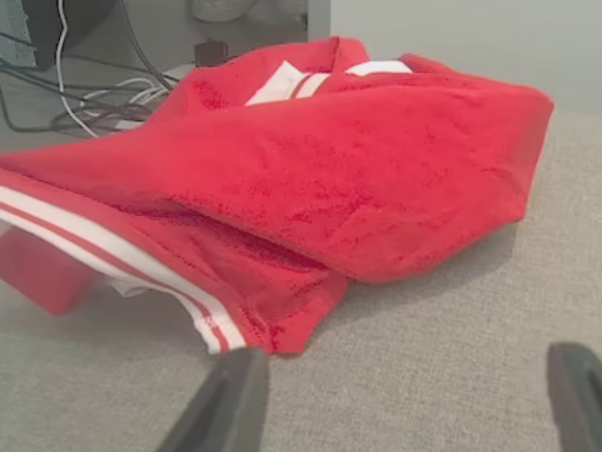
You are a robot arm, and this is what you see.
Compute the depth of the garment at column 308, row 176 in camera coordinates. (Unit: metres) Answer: 0.286
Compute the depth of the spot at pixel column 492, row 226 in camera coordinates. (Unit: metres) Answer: 0.316
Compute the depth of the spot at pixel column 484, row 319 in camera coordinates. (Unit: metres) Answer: 0.306
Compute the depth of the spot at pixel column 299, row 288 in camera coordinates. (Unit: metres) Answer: 0.290
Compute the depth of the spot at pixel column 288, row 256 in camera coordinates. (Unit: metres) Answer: 0.291
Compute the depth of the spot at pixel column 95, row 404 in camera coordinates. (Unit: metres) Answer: 0.290
